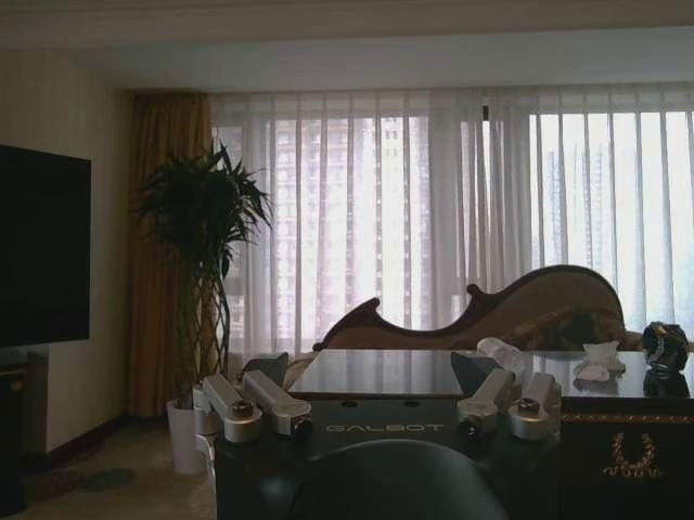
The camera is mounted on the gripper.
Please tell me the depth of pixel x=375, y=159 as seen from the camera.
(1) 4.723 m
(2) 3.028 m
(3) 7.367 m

(2) 3.028 m

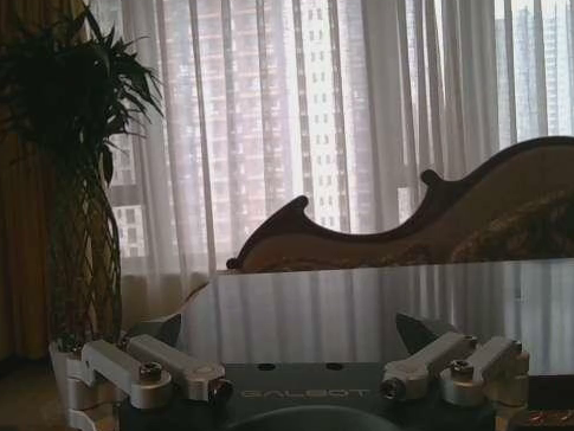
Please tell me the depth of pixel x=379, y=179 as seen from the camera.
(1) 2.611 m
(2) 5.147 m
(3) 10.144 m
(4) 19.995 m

(1) 2.611 m

